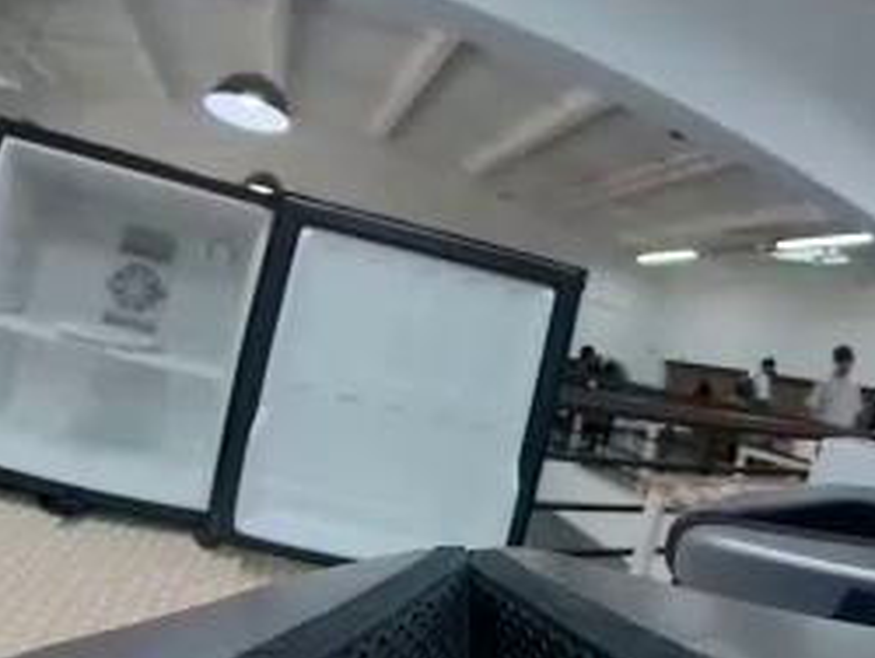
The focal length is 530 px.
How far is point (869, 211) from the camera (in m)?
2.411
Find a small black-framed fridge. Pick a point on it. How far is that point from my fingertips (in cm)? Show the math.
Where the fingertips would meet: pixel (488, 535), depth: about 11.0 cm
Small black-framed fridge: pixel (407, 351), depth: about 66.2 cm
Ahead = object depth - fingertip depth = 66.2 - 11.0 = 55.2 cm
Right of the fingertips: about -6.4 cm
Down from the fingertips: about 2.2 cm
Distance = sqrt(ahead^2 + right^2 + down^2) = sqrt(55.2^2 + (-6.4)^2 + 2.2^2) = 55.6 cm
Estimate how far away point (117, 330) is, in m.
0.785
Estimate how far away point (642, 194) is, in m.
5.114
